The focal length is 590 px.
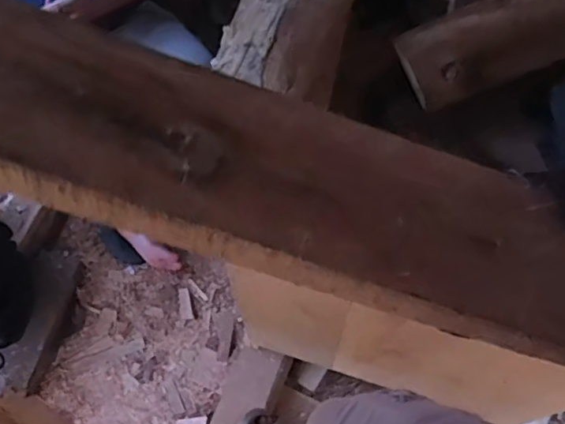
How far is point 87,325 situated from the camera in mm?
1464

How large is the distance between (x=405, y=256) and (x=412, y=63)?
14.24 inches

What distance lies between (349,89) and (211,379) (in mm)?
975

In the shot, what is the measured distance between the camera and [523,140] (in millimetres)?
608

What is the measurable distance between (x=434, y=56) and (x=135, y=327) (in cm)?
113.0

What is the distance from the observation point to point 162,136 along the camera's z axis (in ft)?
0.886

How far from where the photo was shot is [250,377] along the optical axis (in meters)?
1.374

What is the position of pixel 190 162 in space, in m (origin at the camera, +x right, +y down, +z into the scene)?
(-0.043, -0.021, 0.269)

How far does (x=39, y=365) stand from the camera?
1.391m

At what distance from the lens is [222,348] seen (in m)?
1.434

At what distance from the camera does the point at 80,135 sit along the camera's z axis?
10.24 inches

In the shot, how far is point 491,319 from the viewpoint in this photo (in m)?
0.282

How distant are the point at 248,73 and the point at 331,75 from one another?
0.289 feet

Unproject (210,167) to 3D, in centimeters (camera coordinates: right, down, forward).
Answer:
(-3.4, -1.9, 27.2)

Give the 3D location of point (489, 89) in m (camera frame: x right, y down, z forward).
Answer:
(0.198, -0.114, 0.600)

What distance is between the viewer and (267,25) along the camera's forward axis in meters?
0.574
